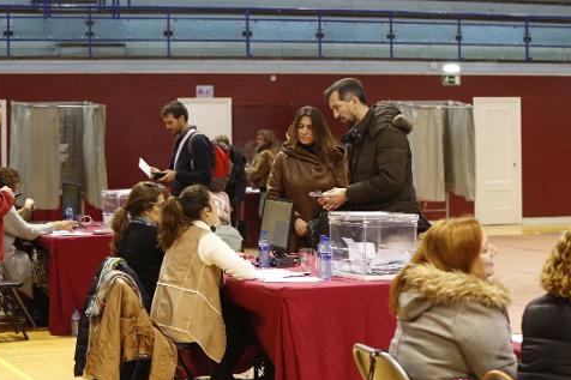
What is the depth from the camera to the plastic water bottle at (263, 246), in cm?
652.3
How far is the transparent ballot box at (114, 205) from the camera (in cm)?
1008.6
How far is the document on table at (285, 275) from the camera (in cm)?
606.6
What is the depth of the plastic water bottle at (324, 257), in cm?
590.6
